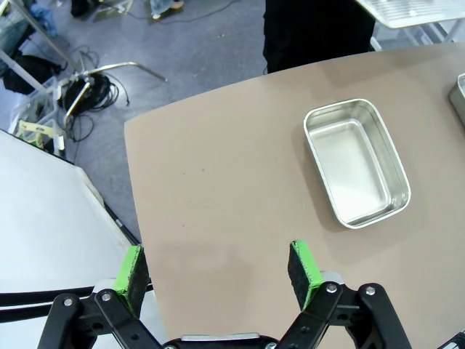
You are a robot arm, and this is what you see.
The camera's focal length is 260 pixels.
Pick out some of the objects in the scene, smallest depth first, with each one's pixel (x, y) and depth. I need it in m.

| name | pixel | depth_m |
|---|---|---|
| silver metal tray | [365, 179] | 0.387 |
| metal stand | [80, 70] | 1.361 |
| clear plastic bin | [39, 107] | 1.477 |
| coiled black cable | [102, 93] | 1.508 |
| black bag | [41, 69] | 1.537 |

